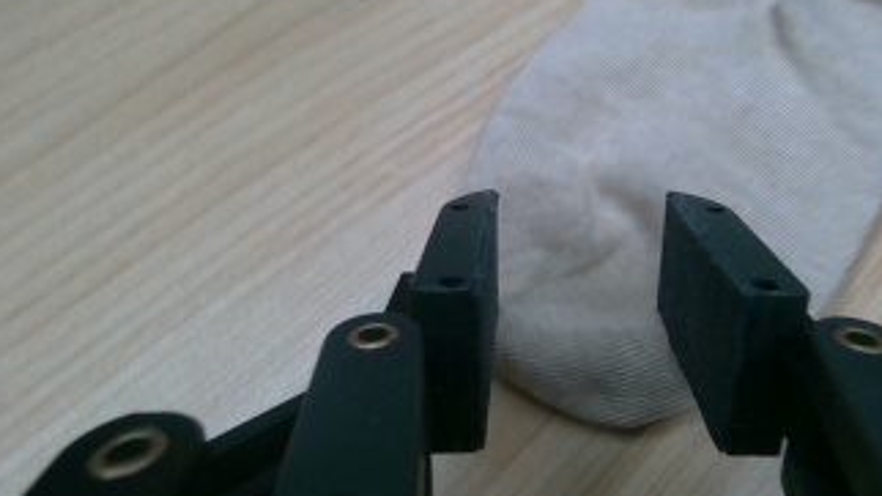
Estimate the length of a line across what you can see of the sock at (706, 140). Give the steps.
Actual size ≈ 8.2 cm
Edges: (539, 50), (870, 228)
Size in the image = √((870 − 539)² + (228 − 50)²) = 376 px
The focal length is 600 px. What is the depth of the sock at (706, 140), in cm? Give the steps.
Depth = focal length × actual size ÷ size in the image = 600 × 8.2 ÷ 376 = 13.1 cm
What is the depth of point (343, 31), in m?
0.161
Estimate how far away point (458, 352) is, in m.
0.073
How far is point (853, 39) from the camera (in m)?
0.146
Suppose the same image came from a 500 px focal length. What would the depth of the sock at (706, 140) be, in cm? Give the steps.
Depth = focal length × actual size ÷ size in the image = 500 × 8.2 ÷ 376 = 10.9 cm
